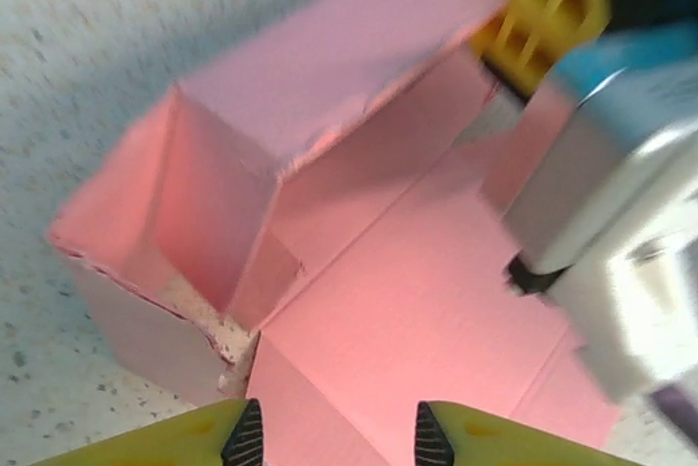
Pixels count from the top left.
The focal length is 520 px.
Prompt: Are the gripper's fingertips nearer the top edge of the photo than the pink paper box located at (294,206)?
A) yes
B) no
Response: B) no

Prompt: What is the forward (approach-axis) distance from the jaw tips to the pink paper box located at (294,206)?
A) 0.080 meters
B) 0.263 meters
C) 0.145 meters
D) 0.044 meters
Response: C) 0.145 meters

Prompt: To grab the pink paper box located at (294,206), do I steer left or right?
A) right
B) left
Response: B) left

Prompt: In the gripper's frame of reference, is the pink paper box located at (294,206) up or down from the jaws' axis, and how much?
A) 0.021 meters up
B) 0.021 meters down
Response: B) 0.021 meters down

